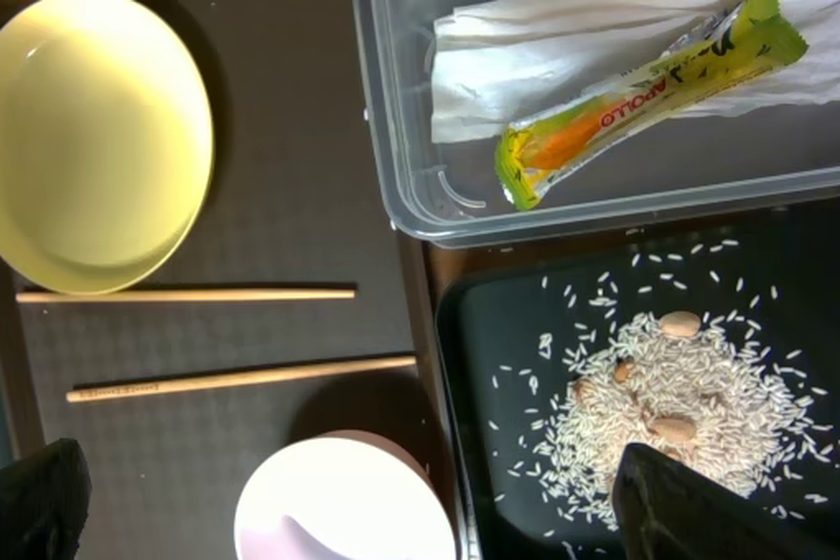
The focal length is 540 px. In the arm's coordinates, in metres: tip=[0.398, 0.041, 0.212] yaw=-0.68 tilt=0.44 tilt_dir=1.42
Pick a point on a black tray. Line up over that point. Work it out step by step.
Black tray: pixel (804, 246)
Going straight down, the gripper lands at: (433, 336)
Gap right in the picture: about 0.180 m
Gap up in the picture: about 0.051 m
Picture right, in the arm's axes = (cos(yaw), sin(yaw)) = (cos(-0.68), sin(-0.68)) = (0.778, -0.629)
Picture up, in the arm's axes = (-sin(yaw), cos(yaw)) = (0.629, 0.778)
Move = gap right * picture right + gap up * picture up = 0.180 * (0.778, -0.629) + 0.051 * (0.629, 0.778) = (0.172, -0.074) m
Target = tip + move = (0.398, 0.041) + (0.172, -0.074) = (0.570, -0.033) m
Distance to move = sqrt(0.172^2 + (-0.074)^2) = 0.187 m
Lined up before the move (within 0.02 m)? 0.187 >= 0.02, so no
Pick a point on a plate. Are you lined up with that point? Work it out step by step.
Plate: pixel (88, 130)
Going straight down, the gripper lands at: (433, 336)
Gap right in the picture: about -0.223 m
Gap up in the picture: about 0.127 m
Picture right, in the arm's axes = (cos(yaw), sin(yaw)) = (cos(-0.68), sin(-0.68)) = (0.778, -0.629)
Picture up, in the arm's axes = (-sin(yaw), cos(yaw)) = (0.629, 0.778)
Move = gap right * picture right + gap up * picture up = -0.223 * (0.778, -0.629) + 0.127 * (0.629, 0.778) = (-0.094, 0.239) m
Target = tip + move = (0.398, 0.041) + (-0.094, 0.239) = (0.304, 0.280) m
Distance to move = sqrt((-0.094)^2 + 0.239^2) = 0.257 m
Lined up (within 0.02 m)? 0.257 >= 0.02, so no
